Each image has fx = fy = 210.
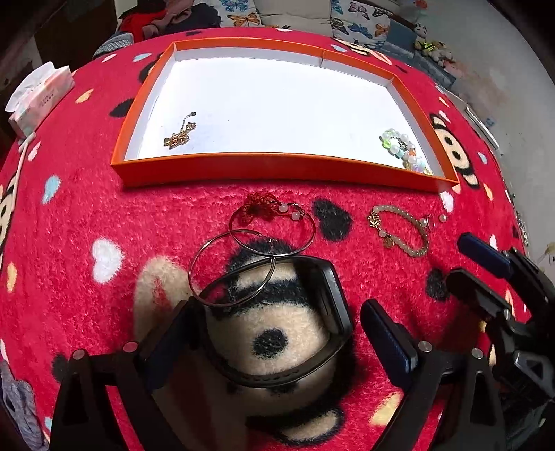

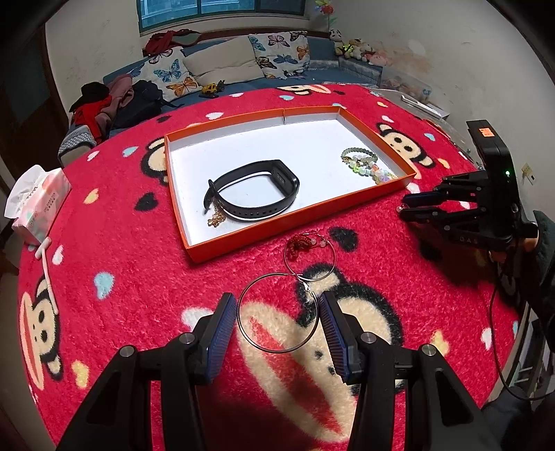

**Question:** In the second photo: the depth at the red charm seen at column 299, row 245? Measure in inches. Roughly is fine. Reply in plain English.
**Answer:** The red charm seen at column 299, row 245 has a depth from the camera of 8 inches.

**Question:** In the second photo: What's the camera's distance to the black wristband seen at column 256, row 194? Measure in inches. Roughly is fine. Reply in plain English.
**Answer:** The range from the camera to the black wristband seen at column 256, row 194 is 9 inches.

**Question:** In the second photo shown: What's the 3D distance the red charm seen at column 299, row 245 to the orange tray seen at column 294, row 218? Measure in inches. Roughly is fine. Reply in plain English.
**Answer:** Measured in 3D, the distance from the red charm seen at column 299, row 245 to the orange tray seen at column 294, row 218 is 1 inch.

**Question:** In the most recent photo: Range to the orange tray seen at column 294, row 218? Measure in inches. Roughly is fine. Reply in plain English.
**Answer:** Measured from the camera, the orange tray seen at column 294, row 218 is 8 inches away.

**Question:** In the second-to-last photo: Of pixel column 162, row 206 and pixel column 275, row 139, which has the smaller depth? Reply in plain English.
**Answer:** Between pixel column 162, row 206 and pixel column 275, row 139, the one that comes first in depth is pixel column 162, row 206.

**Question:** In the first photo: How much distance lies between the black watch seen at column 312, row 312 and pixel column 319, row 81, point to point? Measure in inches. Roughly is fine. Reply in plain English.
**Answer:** Measured point to point, the black watch seen at column 312, row 312 and pixel column 319, row 81 are 9 inches apart.

